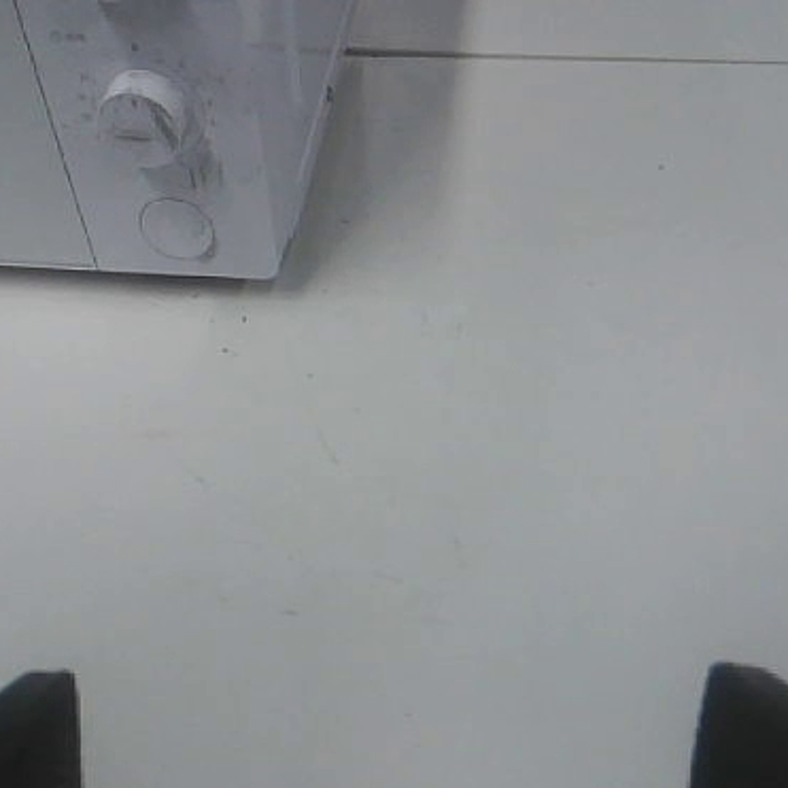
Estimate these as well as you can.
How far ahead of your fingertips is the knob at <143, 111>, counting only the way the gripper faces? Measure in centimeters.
36.6cm.
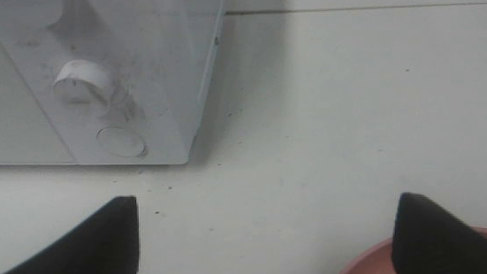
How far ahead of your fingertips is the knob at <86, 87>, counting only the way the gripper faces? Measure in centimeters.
16.3cm.
